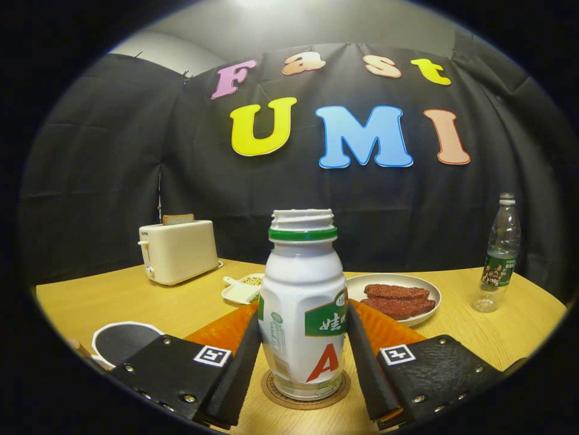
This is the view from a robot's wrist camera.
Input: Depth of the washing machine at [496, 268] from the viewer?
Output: No washing machine visible.
Input: Point to the wooden table.
Output: [158, 302]
Input: Please identify which of the spot at [211, 129] and the small white dish at [242, 290] is nearest the camera.
Output: The small white dish at [242, 290].
Input: Can the camera see the cream toaster right now? Return a boolean.
Output: True
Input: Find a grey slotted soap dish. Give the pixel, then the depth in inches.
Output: Not in this picture.
